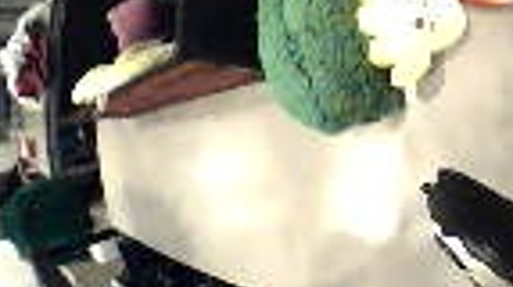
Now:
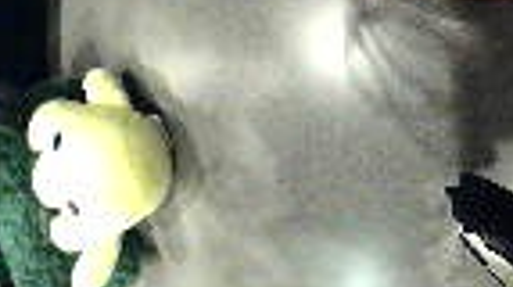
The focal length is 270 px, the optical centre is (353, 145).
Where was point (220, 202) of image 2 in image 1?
[482, 49]
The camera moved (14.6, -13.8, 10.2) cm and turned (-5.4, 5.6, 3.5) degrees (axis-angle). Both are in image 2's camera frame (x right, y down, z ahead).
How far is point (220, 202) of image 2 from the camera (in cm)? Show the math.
Match in image 1: (482, 49)
Lens distortion: too large to triangulate
Estimated depth: about 11.5 cm
